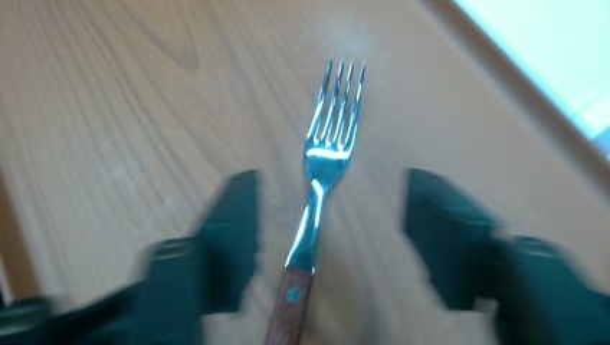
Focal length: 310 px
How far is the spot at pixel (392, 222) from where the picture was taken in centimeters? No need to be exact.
16 cm

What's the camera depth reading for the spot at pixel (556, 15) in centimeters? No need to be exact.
20 cm

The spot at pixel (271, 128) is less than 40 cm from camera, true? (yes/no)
yes

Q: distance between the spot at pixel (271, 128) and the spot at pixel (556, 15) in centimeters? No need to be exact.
20 cm

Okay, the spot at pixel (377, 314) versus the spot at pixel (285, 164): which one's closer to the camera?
the spot at pixel (377, 314)

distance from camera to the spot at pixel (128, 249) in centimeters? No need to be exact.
15 cm

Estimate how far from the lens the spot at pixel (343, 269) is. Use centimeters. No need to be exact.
15 cm

